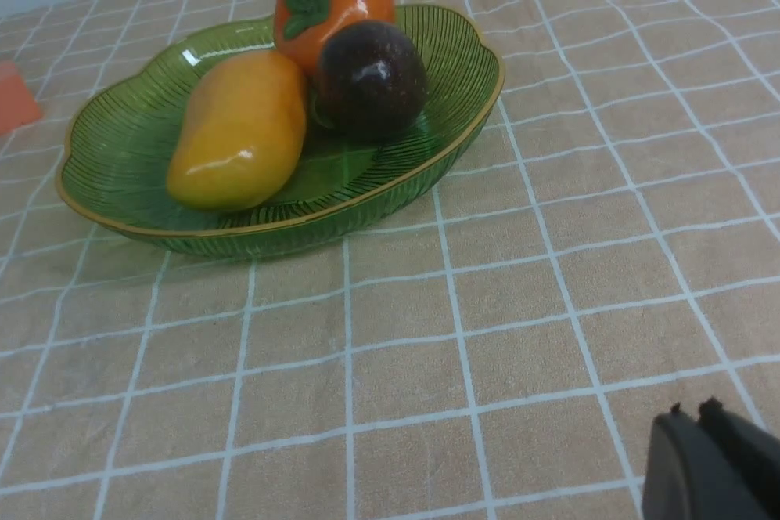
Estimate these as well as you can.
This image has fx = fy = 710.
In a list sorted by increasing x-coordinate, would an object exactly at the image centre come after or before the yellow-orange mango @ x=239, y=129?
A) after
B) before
A
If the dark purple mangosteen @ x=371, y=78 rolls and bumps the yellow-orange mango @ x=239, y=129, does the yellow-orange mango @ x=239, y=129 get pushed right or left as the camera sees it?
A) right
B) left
B
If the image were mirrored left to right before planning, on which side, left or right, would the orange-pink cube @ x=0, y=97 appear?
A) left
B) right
B
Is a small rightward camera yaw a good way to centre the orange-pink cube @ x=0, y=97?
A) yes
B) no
B
